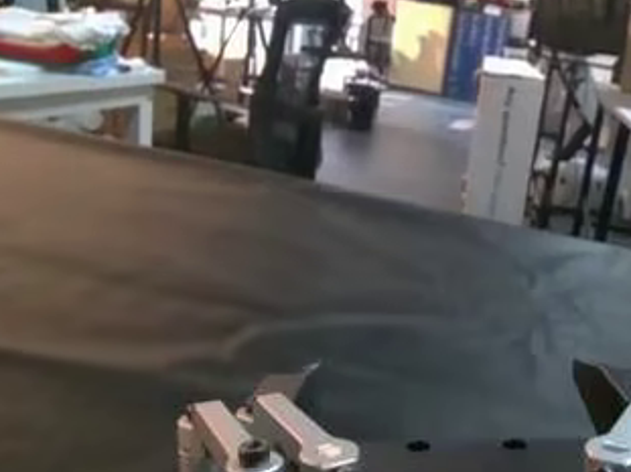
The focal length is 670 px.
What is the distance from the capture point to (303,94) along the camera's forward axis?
7.046ft

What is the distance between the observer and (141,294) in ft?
1.341

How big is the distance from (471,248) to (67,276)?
0.295 m

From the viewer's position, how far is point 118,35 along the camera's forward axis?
1.286 metres

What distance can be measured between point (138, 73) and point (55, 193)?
80.2 cm

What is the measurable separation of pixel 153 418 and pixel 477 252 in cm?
30.9

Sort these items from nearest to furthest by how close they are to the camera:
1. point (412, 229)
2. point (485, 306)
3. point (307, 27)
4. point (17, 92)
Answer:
1. point (485, 306)
2. point (412, 229)
3. point (17, 92)
4. point (307, 27)

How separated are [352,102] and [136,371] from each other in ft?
17.173

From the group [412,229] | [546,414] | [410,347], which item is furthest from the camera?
[412,229]

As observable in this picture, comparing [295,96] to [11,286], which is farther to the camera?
[295,96]

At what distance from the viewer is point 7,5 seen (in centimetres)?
291.6

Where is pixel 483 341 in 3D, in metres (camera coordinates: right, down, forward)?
(0.099, 0.062, 0.385)

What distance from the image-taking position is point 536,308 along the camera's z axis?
43.4cm

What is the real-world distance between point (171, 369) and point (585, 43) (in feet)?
6.696

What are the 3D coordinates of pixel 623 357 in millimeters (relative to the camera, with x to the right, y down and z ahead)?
(184, 73, 378)

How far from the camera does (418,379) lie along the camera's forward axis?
0.342 m

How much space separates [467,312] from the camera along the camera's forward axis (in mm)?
419

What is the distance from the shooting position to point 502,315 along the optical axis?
0.420m

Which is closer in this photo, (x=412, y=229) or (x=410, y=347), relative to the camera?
(x=410, y=347)

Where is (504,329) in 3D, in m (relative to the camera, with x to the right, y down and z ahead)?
(0.116, 0.058, 0.401)

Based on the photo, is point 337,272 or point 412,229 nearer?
point 337,272

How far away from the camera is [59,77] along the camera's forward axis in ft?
3.776

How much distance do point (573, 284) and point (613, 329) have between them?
0.232 ft
